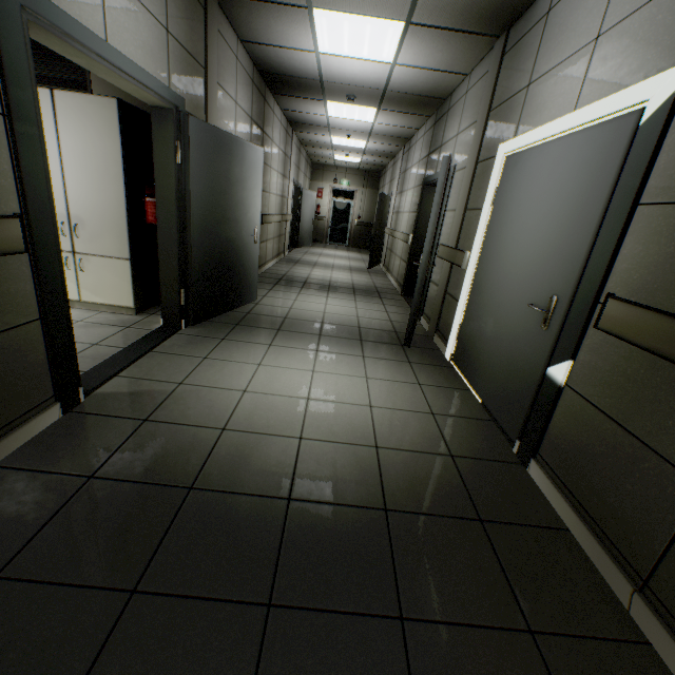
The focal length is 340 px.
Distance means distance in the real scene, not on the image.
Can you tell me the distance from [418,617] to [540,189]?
270 centimetres

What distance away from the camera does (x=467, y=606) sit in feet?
4.41

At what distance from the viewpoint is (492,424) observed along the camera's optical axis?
2660mm

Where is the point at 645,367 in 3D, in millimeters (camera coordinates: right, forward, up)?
(1359, 1486, -132)

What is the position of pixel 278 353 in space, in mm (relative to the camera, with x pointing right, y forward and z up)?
(-590, 3404, -165)

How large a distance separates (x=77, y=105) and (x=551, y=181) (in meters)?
4.13

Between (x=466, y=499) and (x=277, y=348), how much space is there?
2.26 metres

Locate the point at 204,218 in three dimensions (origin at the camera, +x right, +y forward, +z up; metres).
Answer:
(-1.40, 3.53, 1.24)

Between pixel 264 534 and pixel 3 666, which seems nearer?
pixel 3 666

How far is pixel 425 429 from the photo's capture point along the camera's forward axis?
2473 mm

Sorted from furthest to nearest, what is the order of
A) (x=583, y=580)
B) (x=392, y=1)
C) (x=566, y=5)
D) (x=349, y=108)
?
(x=349, y=108)
(x=392, y=1)
(x=566, y=5)
(x=583, y=580)

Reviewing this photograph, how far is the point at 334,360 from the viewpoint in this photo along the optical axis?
3.44 meters

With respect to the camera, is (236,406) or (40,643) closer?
(40,643)

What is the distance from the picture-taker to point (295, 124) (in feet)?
27.2

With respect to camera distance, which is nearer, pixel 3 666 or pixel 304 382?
pixel 3 666

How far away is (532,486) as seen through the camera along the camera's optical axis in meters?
2.05

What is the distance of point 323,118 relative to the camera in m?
7.40

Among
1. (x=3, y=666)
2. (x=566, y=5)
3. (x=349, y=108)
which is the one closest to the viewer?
(x=3, y=666)

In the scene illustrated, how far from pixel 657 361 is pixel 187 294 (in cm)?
373

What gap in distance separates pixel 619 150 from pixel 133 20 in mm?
3171

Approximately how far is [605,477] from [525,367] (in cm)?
86

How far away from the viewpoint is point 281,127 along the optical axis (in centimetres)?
746

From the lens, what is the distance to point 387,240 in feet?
32.1
